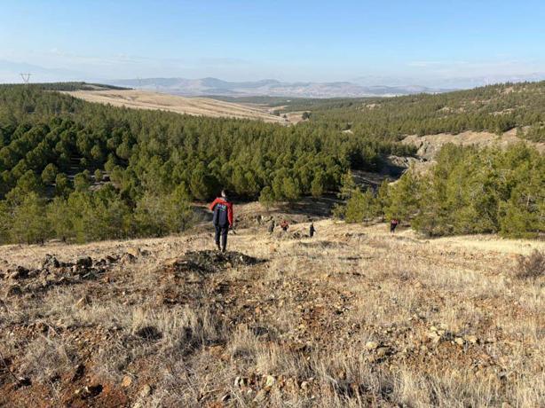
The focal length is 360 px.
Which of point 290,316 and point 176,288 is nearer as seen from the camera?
point 290,316

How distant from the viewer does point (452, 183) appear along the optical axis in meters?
34.1

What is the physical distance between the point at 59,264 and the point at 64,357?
6.61m

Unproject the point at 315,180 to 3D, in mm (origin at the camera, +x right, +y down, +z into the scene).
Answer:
(7739, -4229, 65500)

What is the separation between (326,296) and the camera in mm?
8594

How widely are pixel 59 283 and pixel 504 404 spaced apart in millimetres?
9542

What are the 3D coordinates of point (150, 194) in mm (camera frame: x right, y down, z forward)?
(-18026, -1377, 53812)

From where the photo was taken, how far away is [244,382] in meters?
4.65

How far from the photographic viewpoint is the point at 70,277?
9836 millimetres

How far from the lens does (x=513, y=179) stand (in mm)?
30000

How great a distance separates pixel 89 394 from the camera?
15.2 ft

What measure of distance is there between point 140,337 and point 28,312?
2.89 m

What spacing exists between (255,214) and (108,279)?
49.5m

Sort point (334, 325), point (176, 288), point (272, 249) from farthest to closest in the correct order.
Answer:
1. point (272, 249)
2. point (176, 288)
3. point (334, 325)

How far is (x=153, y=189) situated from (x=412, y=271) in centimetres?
5035

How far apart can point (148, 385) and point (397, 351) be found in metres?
3.75

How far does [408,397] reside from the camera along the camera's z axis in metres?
4.33

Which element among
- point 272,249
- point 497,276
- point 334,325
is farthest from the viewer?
point 272,249

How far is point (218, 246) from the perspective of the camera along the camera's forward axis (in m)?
13.9

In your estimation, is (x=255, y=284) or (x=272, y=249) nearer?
(x=255, y=284)

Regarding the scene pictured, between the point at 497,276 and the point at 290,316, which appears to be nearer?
the point at 290,316

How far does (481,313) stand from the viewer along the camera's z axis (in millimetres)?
7668

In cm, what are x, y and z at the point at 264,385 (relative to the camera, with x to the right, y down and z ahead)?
(-11, 229, 460)
